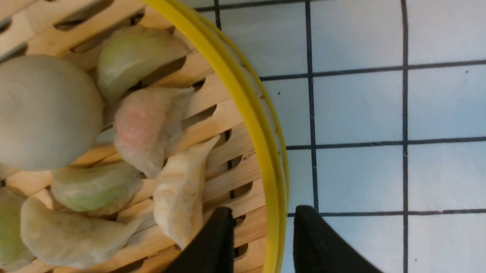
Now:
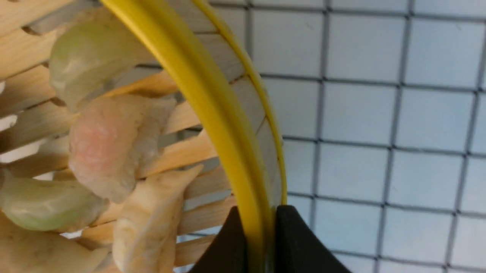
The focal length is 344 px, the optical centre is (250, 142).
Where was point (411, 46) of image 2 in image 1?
[410, 95]
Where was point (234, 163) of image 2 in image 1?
moved
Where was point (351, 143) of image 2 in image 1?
[357, 214]
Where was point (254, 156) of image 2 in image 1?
moved
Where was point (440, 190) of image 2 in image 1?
[475, 257]
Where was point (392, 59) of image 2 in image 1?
[390, 112]
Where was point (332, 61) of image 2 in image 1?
[320, 123]
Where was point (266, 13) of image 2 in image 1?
hidden
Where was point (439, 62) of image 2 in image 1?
[448, 109]
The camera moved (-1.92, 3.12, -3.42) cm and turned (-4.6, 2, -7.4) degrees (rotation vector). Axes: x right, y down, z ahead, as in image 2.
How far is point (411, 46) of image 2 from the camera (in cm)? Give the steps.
Match in image 1: (410, 95)
Lens distortion: small
With the camera's turn undone = (410, 95) rotated by (4.6, -2, 7.4) degrees = (404, 88)
Parallax in y = 88 − 46 = 42 px
Pixels from centre = 88 − 142 = -54 px
Depth = (focal length × move down − pixels from centre × move ahead) / parallax = (344 × 3.12 − (-54) × (-3.42)) / 42 = (1073.28 − 184.68) / 42 = 888.6 / 42 = 21.2 cm
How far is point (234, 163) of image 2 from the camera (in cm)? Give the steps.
Match in image 1: it moved, so can't triangulate
Depth by eye ≈ 8.2 cm
